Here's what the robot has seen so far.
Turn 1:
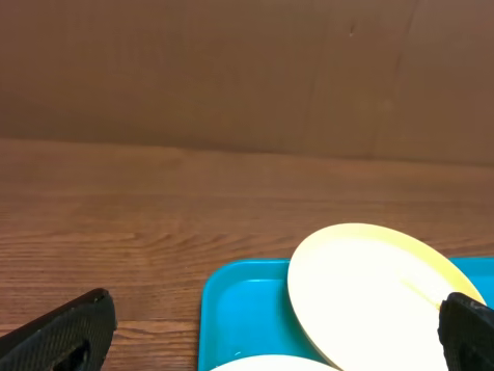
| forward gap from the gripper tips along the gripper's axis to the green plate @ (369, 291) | 18.5 centimeters |
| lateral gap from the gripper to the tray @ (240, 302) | Left by 3.4 centimeters |
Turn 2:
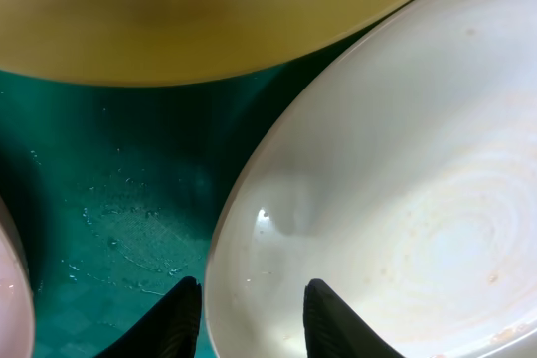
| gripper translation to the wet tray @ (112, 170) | Left by 4.0 centimeters; up by 3.3 centimeters; forward by 1.5 centimeters |
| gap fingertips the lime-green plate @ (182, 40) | 7.1 centimeters |
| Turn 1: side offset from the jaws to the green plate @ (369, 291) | Right by 9.3 centimeters |
